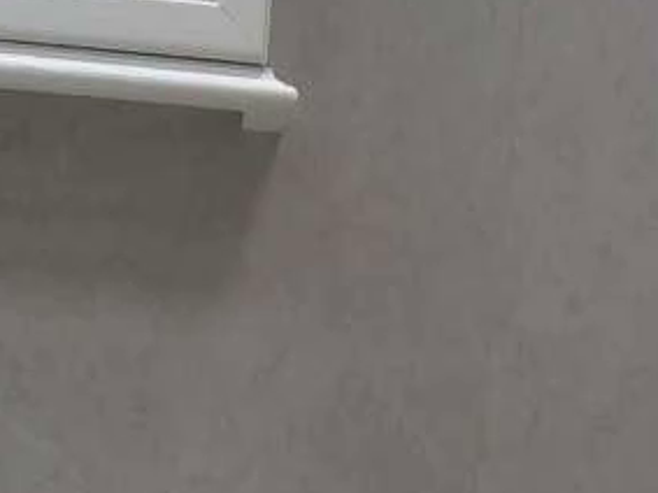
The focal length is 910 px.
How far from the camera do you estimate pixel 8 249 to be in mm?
621

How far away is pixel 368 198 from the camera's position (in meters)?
0.648

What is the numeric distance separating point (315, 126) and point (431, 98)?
0.276 feet

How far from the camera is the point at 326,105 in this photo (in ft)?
2.113

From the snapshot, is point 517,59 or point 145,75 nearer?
point 145,75

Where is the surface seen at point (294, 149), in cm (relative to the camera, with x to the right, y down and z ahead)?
(-2.5, -6.6, 64.2)

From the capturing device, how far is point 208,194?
0.636m

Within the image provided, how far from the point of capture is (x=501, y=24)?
65.7 cm

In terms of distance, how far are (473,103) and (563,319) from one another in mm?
169

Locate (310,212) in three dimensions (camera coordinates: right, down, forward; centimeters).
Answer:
(-1.4, -2.3, 64.4)

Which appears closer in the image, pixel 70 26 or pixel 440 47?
pixel 70 26

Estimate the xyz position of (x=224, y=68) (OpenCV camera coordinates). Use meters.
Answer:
(-0.060, -0.101, 0.531)

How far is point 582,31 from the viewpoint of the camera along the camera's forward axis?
2.175 feet

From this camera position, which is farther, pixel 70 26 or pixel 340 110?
pixel 340 110

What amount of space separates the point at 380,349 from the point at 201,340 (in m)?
0.128

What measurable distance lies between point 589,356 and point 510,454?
92mm

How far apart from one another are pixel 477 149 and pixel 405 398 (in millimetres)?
185

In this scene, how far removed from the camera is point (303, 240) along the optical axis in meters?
0.643

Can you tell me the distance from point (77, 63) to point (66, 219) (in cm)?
14.4

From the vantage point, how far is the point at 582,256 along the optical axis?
2.182ft

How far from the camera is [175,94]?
1.743ft
